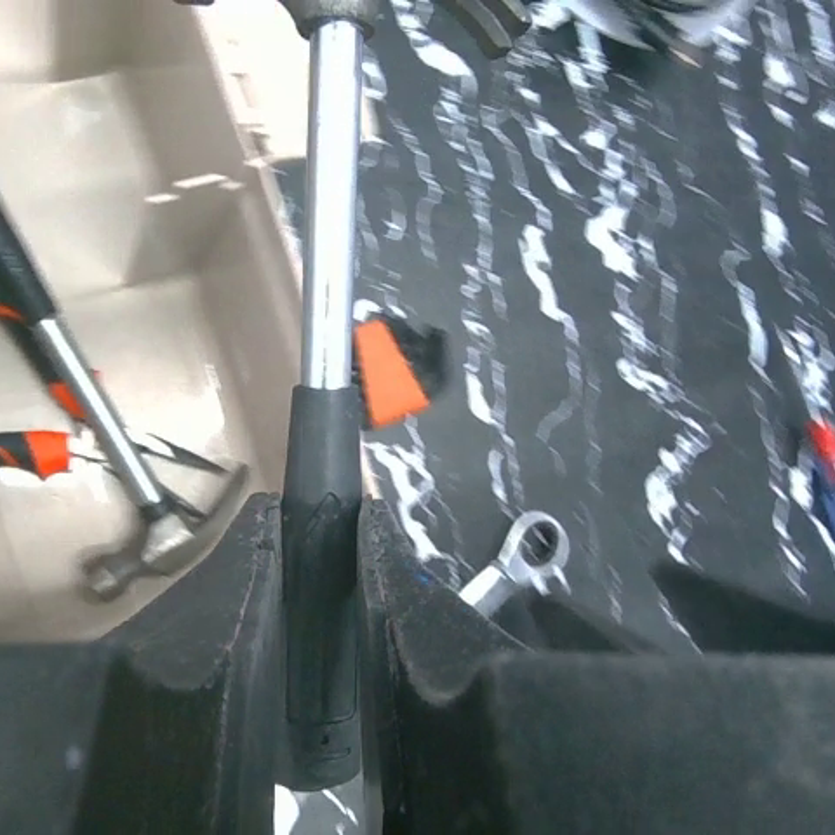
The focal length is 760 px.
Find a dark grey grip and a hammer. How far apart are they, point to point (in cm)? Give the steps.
Dark grey grip: pixel (320, 477), depth ≈ 13.6 cm
Hammer: pixel (167, 543), depth ≈ 31.8 cm
Difference in the image plane ≈ 7.8 cm
Depth difference = 31.8 - 13.6 = 18.2 cm
Total distance = √(difference in the image plane² + depth difference²) = √(7.8² + 18.2²) = 19.8 cm
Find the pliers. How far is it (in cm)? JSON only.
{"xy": [39, 451], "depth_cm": 31.2}
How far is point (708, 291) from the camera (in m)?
0.45
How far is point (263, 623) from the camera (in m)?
0.09
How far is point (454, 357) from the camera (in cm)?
39.6
